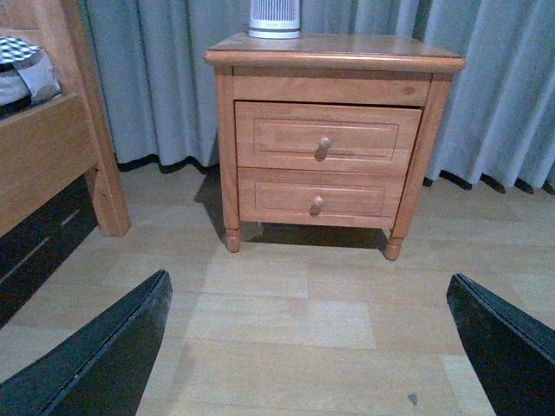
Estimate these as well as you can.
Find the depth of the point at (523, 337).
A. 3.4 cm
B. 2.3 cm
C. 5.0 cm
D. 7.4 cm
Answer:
D
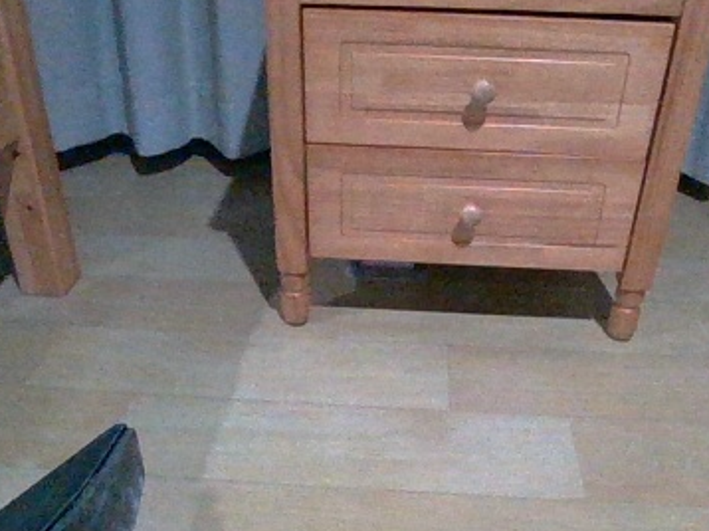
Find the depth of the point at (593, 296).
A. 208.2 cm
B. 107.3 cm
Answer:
B
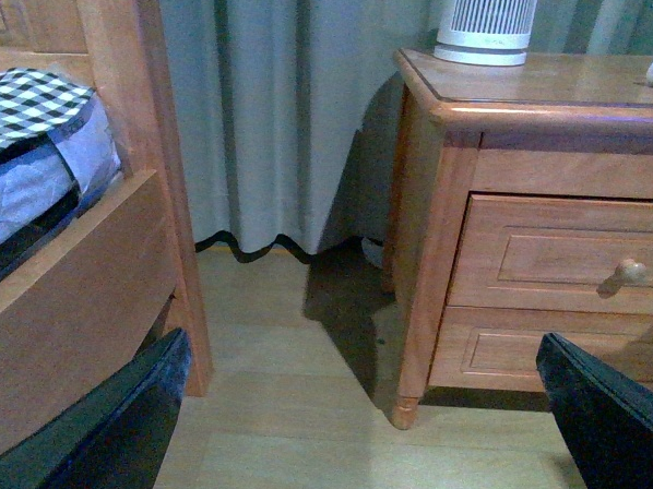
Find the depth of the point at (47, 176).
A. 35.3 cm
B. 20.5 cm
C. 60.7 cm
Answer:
A
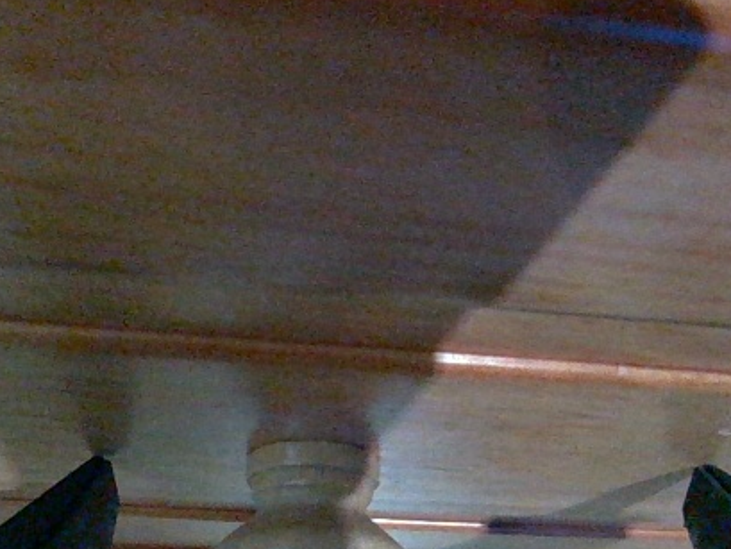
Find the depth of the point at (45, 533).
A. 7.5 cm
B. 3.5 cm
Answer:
A
